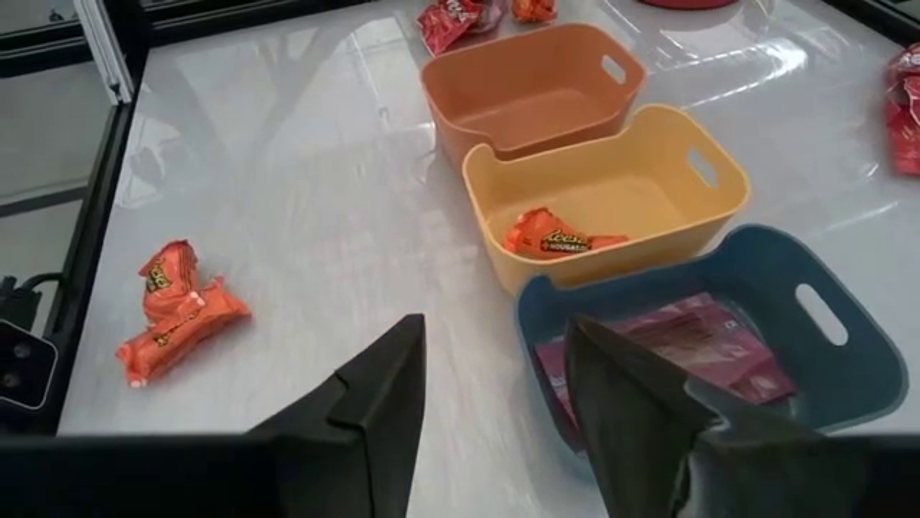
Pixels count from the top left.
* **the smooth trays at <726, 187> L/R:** right
